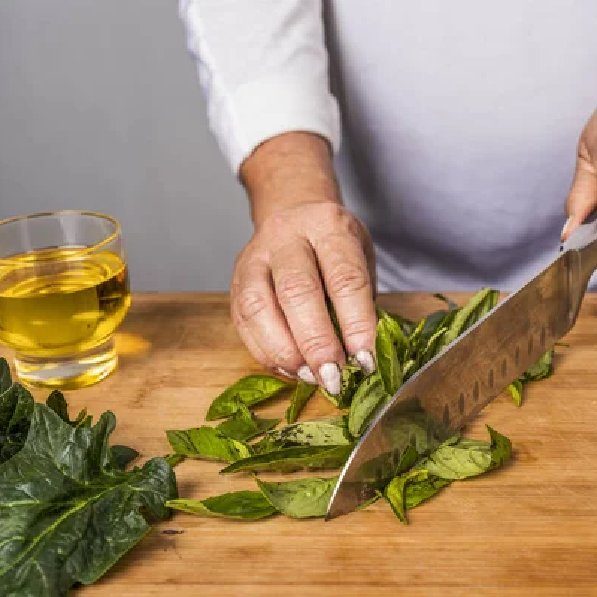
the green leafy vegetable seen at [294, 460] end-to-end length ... 0.068 m
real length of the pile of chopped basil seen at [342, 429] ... 0.221 m
